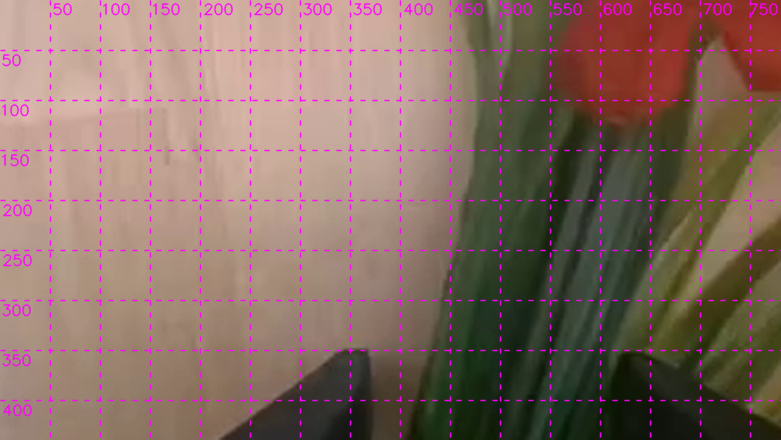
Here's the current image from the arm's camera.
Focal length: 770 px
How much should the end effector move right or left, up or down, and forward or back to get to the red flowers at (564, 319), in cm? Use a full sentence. Relative to the gripper's fingertips, the red flowers at (564, 319) is positioned 0.9 cm right, 1.2 cm up and 0.1 cm back.
